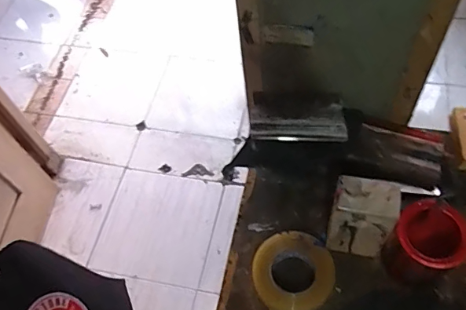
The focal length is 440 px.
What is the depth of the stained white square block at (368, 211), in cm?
73.9
